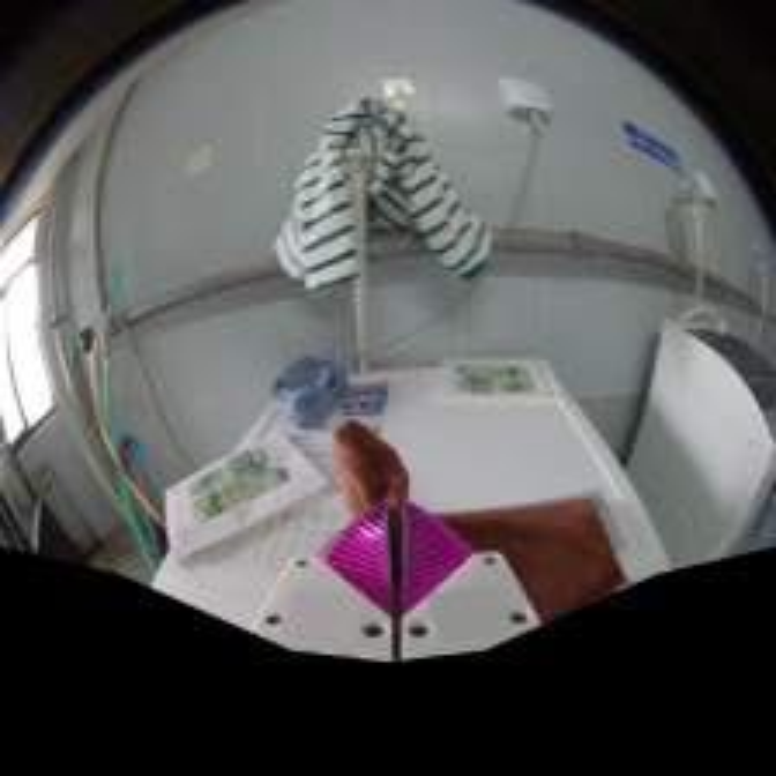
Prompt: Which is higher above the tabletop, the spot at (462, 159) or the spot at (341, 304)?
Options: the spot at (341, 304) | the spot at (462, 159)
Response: the spot at (462, 159)

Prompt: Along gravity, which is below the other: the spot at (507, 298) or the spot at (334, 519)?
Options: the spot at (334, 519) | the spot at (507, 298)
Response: the spot at (334, 519)

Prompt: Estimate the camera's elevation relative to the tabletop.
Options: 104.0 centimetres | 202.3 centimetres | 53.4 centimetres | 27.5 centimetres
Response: 27.5 centimetres

